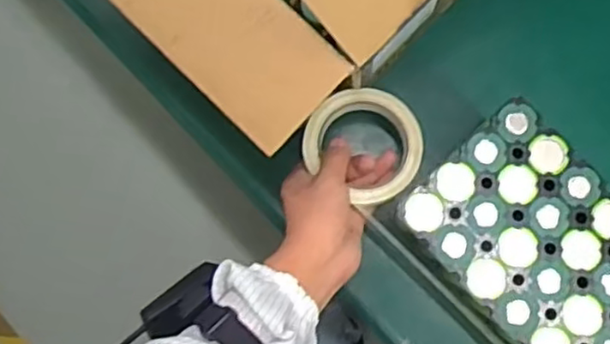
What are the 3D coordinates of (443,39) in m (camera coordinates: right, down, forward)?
(0.137, -0.130, 0.645)

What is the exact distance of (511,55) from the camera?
64.3 centimetres

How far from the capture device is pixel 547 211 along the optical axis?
1.685 feet

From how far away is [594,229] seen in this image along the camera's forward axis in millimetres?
509

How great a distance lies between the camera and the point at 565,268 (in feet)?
1.673

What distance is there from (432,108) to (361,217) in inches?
5.72

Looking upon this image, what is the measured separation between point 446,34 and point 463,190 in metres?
0.194

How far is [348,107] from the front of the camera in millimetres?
599

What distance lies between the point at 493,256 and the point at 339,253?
120 millimetres

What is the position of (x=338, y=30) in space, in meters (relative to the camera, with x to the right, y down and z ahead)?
(0.027, -0.107, 0.501)

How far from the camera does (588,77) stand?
2.120ft

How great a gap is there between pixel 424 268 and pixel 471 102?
0.178 m

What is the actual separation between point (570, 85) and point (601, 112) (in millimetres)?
40

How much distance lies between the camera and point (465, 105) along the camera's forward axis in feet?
2.161

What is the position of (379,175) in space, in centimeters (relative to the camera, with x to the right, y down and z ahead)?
(6.9, 0.2, 60.6)

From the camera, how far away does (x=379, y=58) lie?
1.823ft

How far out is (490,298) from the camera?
1.685 feet
